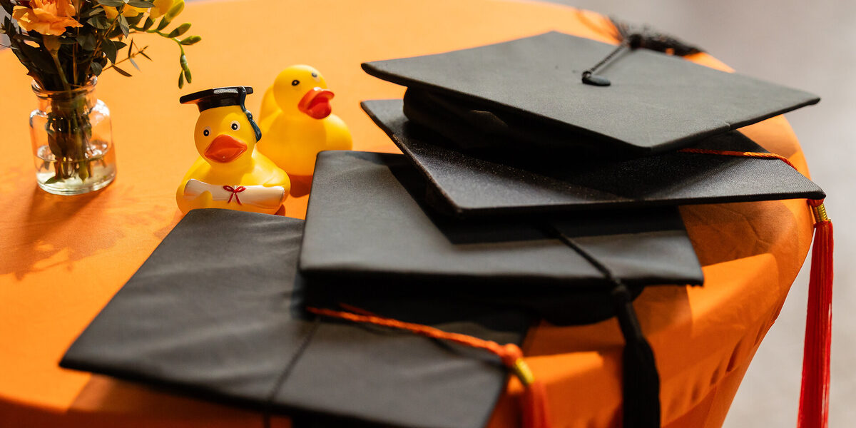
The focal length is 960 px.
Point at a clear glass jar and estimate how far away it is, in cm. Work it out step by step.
Location: (72, 140)
Edges: (65, 90), (80, 193)
Span in pixels = sqrt((80 - 65)^2 + (193 - 90)^2) = 104 px
Actual span: about 7.6 cm
Depth = focal length * actual span / span in pixels = 960 * 7.6 / 104 = 70.2 cm
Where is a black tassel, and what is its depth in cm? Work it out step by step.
Location: (652, 39)
Edges: (609, 20), (702, 51)
Span in pixels = sqrt((702 - 609)^2 + (51 - 20)^2) = 98 px
Actual span: about 10.1 cm
Depth = focal length * actual span / span in pixels = 960 * 10.1 / 98 = 98.9 cm
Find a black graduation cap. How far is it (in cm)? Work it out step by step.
Location: (588, 175)
Edges: (393, 140), (824, 195)
Span in pixels = sqrt((824 - 393)^2 + (195 - 140)^2) = 434 px
Actual span: about 29.3 cm
Depth = focal length * actual span / span in pixels = 960 * 29.3 / 434 = 64.8 cm
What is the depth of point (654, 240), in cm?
59.8
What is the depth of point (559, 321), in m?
0.58
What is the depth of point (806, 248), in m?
0.70
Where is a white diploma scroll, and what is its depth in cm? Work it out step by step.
Location: (238, 193)
Edges: (184, 188), (284, 198)
Span in pixels = sqrt((284 - 184)^2 + (198 - 188)^2) = 100 px
Actual span: about 7.0 cm
Depth = focal length * actual span / span in pixels = 960 * 7.0 / 100 = 67.2 cm
